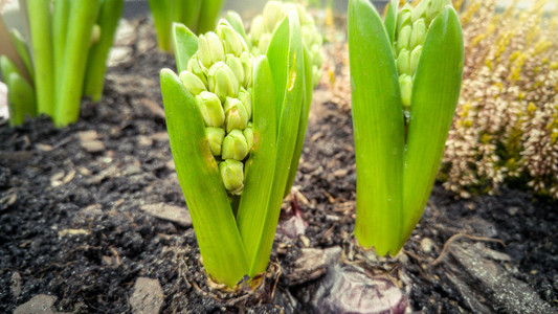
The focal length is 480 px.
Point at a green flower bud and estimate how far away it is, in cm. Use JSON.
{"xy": [222, 81], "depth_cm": 21.3}
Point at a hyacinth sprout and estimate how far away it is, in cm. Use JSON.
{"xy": [237, 137], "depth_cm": 21.7}
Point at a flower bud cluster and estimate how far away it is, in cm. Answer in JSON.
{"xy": [223, 99], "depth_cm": 21.8}
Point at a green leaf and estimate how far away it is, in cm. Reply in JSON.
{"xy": [287, 132], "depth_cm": 22.8}
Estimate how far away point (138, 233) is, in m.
0.30
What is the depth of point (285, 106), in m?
0.22
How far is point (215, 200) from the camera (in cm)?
22.5
